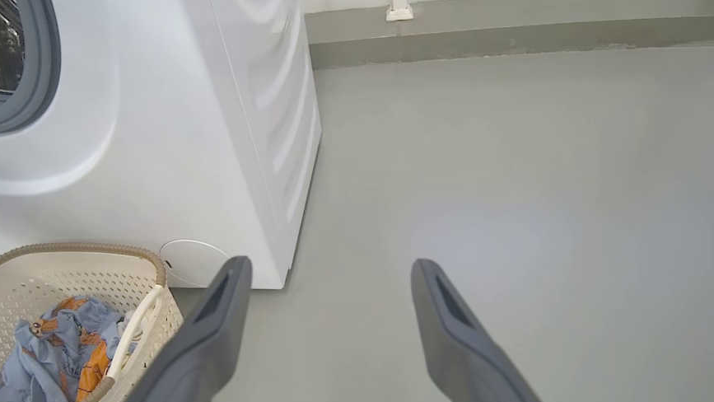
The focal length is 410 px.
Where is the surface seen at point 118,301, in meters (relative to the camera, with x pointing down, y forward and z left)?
(0.143, 0.551, 0.340)

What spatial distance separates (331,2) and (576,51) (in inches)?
25.39

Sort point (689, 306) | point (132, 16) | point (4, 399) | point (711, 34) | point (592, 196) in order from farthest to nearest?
point (711, 34), point (592, 196), point (689, 306), point (4, 399), point (132, 16)

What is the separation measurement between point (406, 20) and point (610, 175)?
0.652 meters

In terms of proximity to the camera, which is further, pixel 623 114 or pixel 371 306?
pixel 623 114

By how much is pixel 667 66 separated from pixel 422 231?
2.398 ft

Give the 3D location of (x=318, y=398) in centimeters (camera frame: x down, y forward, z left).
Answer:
(22.6, 46.6, 4.5)

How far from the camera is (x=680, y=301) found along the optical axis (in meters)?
0.523

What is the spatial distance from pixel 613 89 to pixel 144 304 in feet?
3.151

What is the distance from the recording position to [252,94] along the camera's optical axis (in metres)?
0.444

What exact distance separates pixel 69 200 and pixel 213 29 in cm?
28.6

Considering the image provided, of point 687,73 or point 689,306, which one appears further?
point 687,73

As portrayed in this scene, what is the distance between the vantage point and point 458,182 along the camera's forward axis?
0.724m

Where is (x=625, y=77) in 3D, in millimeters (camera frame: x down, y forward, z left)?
(-267, 923, -576)

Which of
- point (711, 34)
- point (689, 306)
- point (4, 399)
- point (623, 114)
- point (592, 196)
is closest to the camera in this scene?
point (4, 399)

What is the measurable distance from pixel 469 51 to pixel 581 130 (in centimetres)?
37.0

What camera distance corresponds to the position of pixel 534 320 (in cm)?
52.2

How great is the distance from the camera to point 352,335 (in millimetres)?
524

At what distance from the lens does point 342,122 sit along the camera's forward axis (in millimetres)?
902

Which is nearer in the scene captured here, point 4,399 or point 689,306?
point 4,399

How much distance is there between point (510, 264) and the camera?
58.9cm

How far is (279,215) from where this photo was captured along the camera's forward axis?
54.2 centimetres

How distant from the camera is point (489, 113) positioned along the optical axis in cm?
87.4
